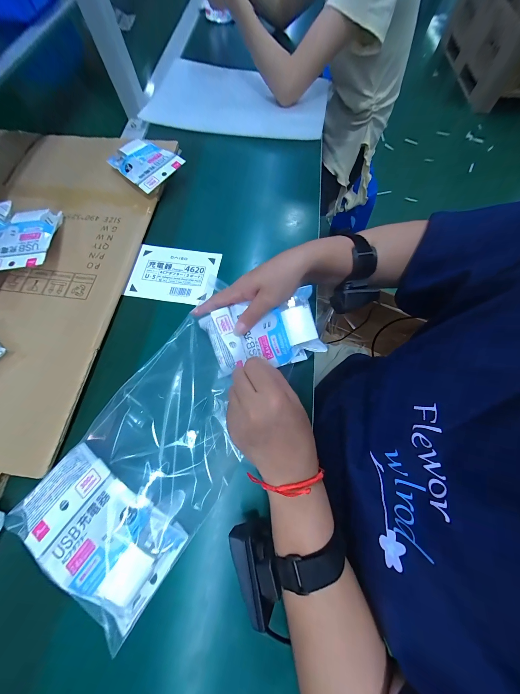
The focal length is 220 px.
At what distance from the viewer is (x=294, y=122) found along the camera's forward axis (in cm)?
50.8

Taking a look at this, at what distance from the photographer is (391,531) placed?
0.562 ft

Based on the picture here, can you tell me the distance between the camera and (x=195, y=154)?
1.623 ft

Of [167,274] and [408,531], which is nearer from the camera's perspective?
[408,531]

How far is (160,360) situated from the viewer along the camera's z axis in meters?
0.290

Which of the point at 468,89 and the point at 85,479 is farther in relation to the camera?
the point at 468,89

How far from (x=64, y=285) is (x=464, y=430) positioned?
527 mm

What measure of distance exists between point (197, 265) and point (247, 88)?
1.726 feet

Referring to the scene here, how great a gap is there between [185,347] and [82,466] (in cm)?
17.8

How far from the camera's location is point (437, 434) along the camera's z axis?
0.180 metres

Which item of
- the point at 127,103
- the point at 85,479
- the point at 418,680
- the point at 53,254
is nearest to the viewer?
the point at 418,680

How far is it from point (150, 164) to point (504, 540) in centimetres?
65.1

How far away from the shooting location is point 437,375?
0.199 m

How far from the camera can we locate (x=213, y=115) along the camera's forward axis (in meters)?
0.603

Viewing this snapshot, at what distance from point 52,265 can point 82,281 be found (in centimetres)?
7.1

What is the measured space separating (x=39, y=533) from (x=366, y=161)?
104.4 centimetres

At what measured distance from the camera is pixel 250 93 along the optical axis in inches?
21.31

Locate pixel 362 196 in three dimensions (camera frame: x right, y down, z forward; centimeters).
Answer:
(35.9, -52.8, 77.8)

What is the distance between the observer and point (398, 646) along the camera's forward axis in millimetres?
158

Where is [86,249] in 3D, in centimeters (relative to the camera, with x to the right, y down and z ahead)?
(-29.6, -16.6, 37.7)

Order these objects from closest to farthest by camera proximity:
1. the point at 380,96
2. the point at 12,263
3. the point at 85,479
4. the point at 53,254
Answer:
the point at 85,479 < the point at 12,263 < the point at 53,254 < the point at 380,96

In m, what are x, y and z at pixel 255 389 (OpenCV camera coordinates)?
(-0.004, 0.039, 0.201)

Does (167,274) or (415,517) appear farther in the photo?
(167,274)
